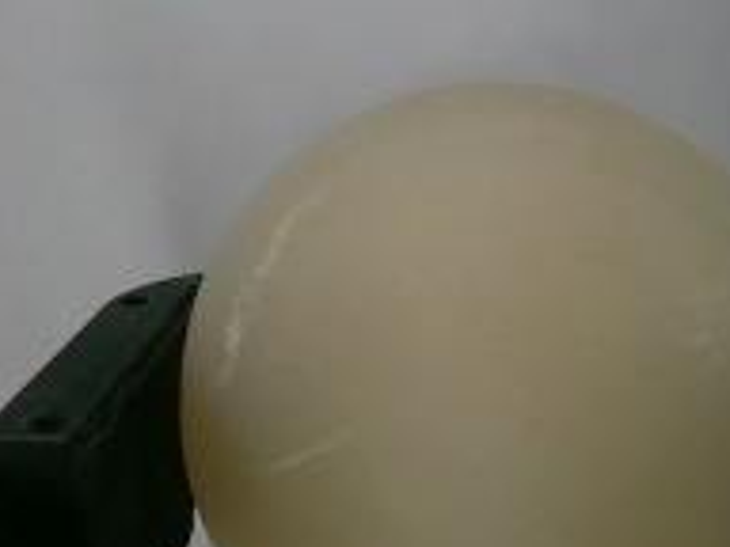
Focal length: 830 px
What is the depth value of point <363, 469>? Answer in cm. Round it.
around 7 centimeters

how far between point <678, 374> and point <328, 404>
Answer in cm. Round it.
around 3 centimeters

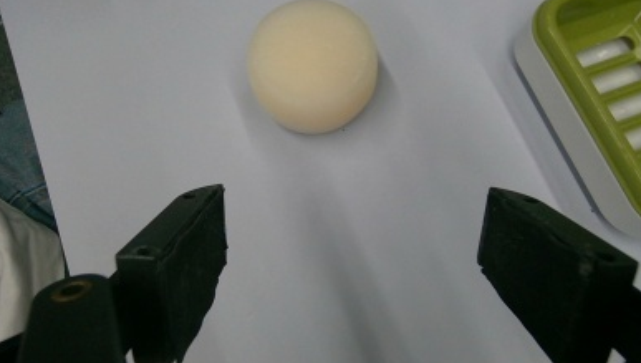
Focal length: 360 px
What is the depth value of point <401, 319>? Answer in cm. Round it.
around 18 centimeters

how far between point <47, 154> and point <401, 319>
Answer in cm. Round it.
around 21 centimeters

